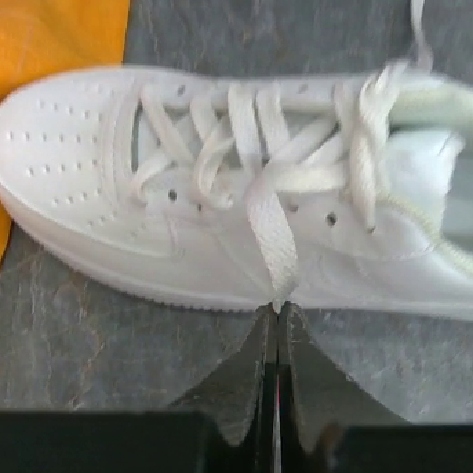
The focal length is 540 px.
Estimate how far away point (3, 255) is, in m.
0.272
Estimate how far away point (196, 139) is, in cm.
19.4
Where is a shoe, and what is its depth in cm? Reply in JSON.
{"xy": [401, 189], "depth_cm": 16.4}
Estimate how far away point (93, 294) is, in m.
0.269
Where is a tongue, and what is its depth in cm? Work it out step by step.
Pixel: (419, 157)
Edge pixels: (386, 160), (450, 179)
Size in pixels = √((450 − 386)² + (179 − 160)²) = 67 px
Physical size ≈ 2.0 cm
Depth = focal length × physical size / size in pixels = 540 × 2.0 / 67 = 16.1 cm
